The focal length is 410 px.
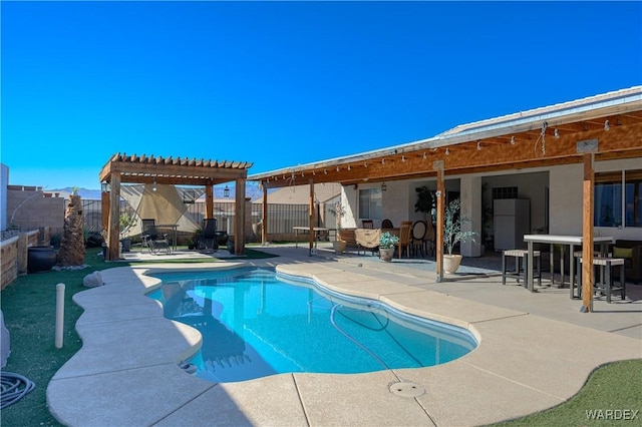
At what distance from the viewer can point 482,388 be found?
10.9ft

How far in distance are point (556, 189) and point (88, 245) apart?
1594 centimetres

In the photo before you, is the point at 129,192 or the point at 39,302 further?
the point at 129,192

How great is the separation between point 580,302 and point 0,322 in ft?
25.1

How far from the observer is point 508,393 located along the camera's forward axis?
323 cm

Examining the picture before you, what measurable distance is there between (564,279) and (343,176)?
7.19 m

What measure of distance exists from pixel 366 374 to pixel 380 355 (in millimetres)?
1296

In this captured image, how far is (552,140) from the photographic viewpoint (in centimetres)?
665

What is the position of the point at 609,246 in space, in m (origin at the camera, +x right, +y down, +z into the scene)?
(5.43, 0.61, 7.68)

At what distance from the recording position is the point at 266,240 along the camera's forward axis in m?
19.0

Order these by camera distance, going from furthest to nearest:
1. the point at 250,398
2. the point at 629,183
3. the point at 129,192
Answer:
the point at 129,192 > the point at 629,183 > the point at 250,398

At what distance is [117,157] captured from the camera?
11844 mm

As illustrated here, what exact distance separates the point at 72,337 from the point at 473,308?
5324 mm

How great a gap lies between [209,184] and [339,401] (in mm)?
14686

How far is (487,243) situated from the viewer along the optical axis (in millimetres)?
15586

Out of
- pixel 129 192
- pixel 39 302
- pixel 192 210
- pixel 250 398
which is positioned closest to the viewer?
pixel 250 398

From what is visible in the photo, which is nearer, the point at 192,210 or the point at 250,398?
the point at 250,398

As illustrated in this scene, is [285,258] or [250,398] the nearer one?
[250,398]

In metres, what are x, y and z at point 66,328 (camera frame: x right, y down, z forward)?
(-3.15, 1.42, 5.06)

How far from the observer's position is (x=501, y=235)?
1484cm

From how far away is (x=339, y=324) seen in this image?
6332 mm

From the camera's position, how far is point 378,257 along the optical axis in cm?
1319

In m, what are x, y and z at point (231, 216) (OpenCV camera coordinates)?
(-4.44, 0.12, 20.19)
